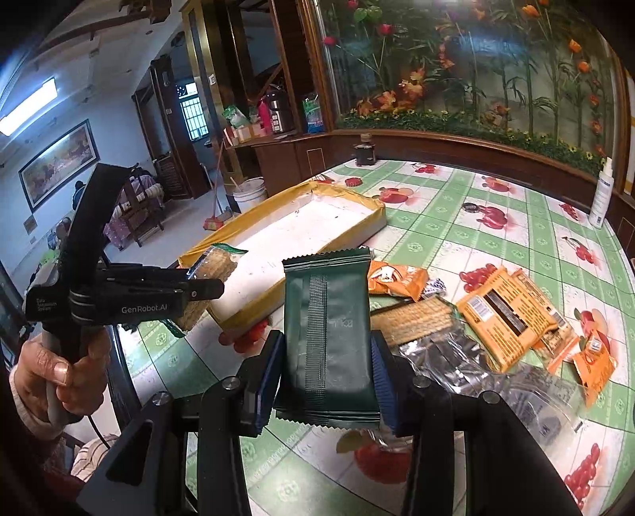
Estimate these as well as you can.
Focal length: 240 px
Is the dark green snack packet at pixel (330, 329) further back in the scene than the tray at pixel (301, 226)? Yes or no?
no
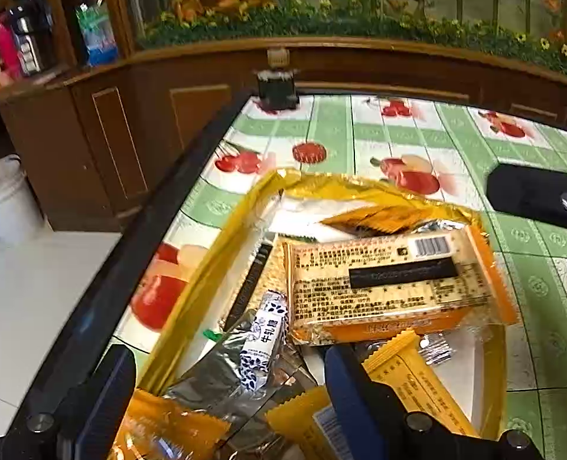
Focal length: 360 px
Is the orange cracker pack at pixel (395, 285) further back in the scene than the surface at (338, 351)? Yes or no?
yes
